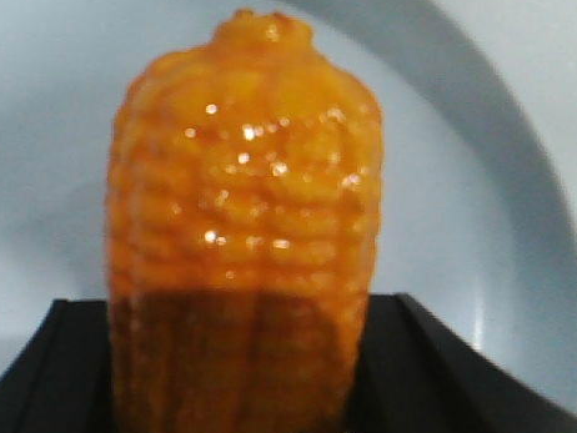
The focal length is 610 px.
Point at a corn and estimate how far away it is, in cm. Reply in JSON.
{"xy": [244, 192], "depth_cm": 8.0}
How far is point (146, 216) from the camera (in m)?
0.084
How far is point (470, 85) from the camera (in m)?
0.128
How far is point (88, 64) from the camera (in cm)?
13.0
